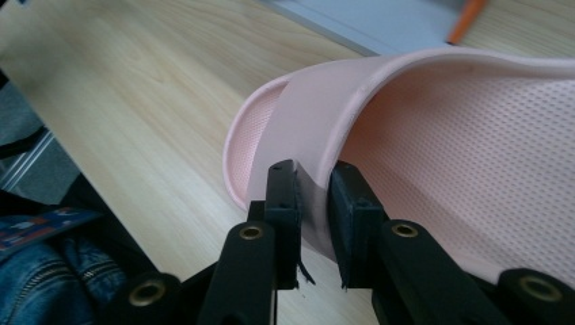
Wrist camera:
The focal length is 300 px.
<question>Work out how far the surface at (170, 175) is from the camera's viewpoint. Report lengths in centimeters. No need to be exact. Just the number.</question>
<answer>27</answer>
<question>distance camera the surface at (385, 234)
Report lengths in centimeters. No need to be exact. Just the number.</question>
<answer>7</answer>
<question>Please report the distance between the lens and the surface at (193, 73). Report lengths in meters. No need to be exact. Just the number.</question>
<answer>0.29</answer>
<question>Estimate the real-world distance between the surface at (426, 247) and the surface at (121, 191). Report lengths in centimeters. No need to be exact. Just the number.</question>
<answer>29</answer>
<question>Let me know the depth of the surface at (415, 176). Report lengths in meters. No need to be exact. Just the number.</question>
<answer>0.18</answer>
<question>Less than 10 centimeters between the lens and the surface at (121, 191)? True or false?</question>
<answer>False</answer>
